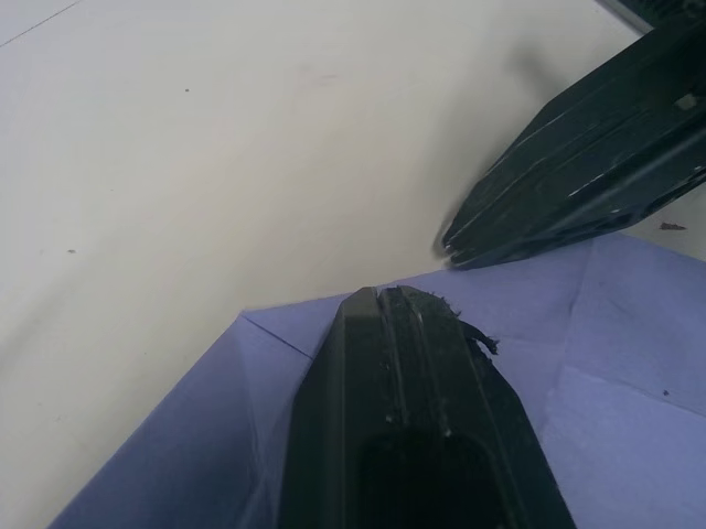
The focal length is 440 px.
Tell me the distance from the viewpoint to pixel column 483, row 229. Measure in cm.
about 9.5 centimeters
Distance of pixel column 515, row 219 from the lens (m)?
about 0.092 meters
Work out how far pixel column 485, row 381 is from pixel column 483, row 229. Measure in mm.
about 41 millimeters
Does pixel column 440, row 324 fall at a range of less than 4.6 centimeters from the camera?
no
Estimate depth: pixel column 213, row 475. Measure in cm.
about 7.5 centimeters
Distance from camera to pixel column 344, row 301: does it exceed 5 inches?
no
